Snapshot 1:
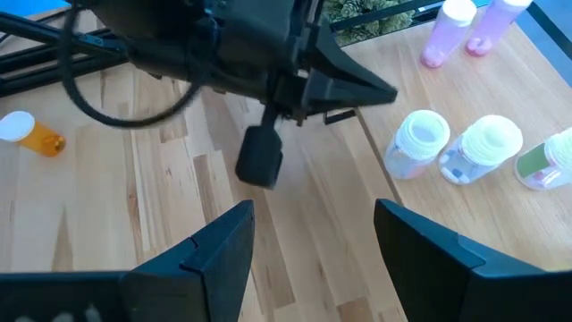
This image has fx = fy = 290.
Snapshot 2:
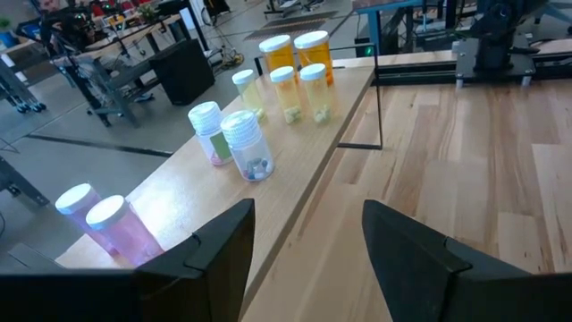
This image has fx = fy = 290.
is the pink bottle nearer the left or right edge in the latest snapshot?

Left.

